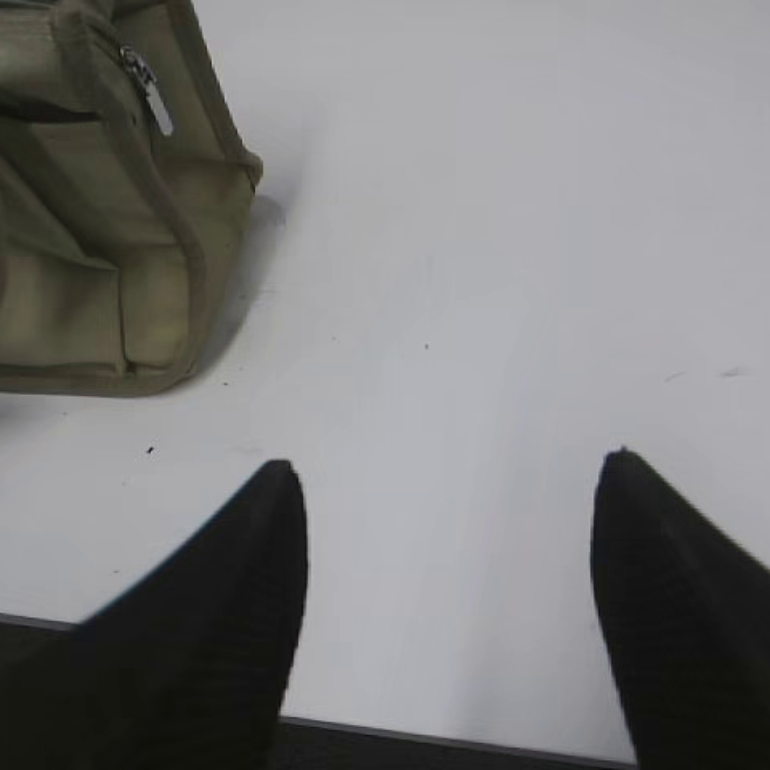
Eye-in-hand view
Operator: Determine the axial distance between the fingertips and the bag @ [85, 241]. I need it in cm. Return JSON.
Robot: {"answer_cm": 27}
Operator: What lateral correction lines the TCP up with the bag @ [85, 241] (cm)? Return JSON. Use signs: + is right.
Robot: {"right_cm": -17}
